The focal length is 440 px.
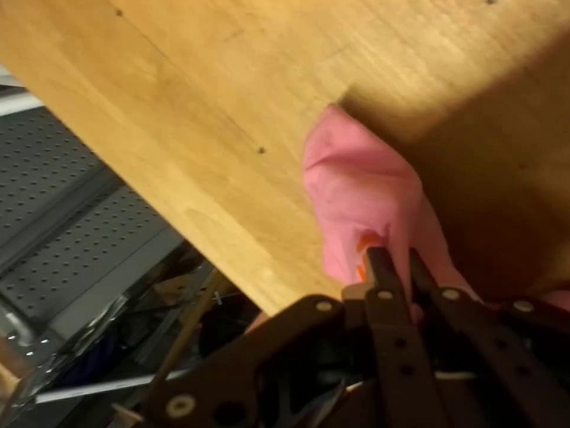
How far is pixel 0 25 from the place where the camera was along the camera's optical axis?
39.0 cm

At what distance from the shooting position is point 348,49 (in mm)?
240

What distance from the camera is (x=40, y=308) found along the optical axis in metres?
0.821

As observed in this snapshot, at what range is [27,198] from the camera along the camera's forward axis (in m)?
0.884

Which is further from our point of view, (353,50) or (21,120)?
(21,120)

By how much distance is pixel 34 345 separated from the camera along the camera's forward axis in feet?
2.593

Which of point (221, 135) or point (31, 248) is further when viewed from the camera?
point (31, 248)

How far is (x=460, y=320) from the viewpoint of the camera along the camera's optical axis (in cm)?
11.0

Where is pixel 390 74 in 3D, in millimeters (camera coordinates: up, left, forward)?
(76, -58, 234)

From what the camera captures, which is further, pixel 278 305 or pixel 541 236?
pixel 278 305

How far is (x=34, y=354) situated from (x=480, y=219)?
2.682 ft

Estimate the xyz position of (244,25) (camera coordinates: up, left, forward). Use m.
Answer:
(0.114, 0.024, 0.266)

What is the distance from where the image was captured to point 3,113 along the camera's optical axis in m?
0.843

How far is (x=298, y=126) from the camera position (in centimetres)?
28.5

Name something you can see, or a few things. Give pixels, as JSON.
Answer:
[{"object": "pink cloth", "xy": [357, 173]}]

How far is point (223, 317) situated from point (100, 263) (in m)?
0.793

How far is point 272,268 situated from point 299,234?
0.055 metres

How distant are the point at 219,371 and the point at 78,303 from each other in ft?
2.829
